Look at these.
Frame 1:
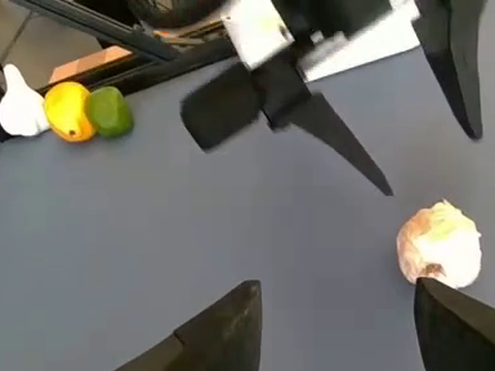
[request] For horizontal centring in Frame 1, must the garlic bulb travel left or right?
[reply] Left.
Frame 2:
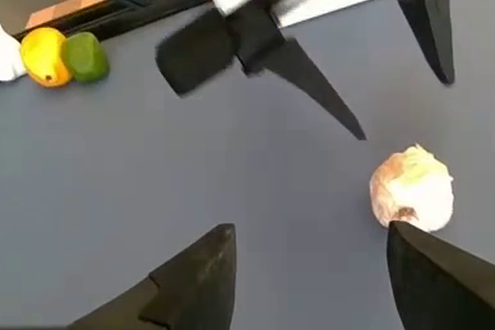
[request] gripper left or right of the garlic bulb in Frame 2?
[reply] Left.
